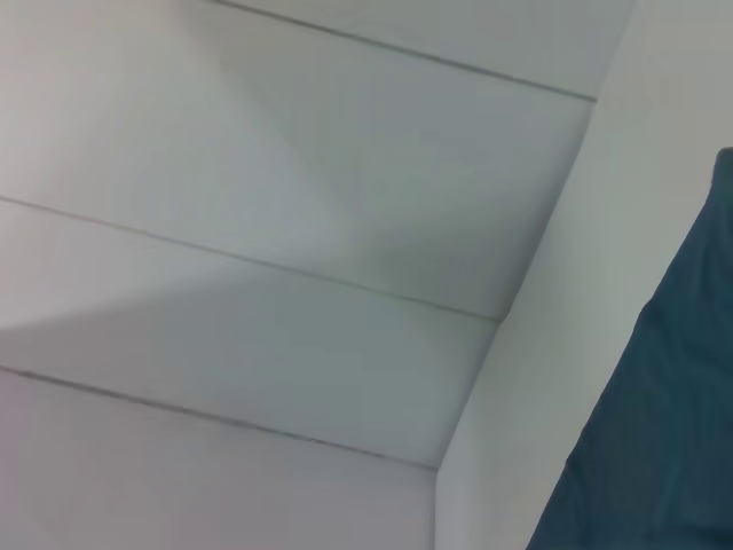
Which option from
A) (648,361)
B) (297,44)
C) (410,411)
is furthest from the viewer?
(410,411)

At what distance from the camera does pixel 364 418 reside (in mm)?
1323

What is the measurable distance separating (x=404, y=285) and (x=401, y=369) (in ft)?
0.597

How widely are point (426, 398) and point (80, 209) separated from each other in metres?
0.678

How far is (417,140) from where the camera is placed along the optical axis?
3.297ft

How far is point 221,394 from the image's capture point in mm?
1324

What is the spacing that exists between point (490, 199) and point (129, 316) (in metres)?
0.668

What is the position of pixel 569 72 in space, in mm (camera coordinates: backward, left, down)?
(-931, -261, -273)

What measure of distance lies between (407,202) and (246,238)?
0.272 m

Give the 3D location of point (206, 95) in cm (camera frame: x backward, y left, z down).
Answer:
(-100.4, 24.0, -26.2)

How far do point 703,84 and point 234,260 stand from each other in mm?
757

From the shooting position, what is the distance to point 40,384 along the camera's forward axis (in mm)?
1335

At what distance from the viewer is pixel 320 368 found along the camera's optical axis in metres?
1.264

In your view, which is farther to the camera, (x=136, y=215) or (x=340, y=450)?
(x=340, y=450)

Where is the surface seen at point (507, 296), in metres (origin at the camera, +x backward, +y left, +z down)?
(-1.135, -0.220, 0.030)

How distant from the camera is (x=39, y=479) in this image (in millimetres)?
1194

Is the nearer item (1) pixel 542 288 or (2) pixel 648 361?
(2) pixel 648 361

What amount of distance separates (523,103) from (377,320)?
1.436 feet

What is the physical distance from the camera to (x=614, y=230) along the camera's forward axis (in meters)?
0.765

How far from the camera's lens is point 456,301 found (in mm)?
1154

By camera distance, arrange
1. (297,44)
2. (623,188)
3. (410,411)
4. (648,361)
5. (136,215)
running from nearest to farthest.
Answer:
(648,361)
(623,188)
(297,44)
(136,215)
(410,411)

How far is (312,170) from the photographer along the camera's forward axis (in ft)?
3.443

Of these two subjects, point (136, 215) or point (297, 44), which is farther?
point (136, 215)
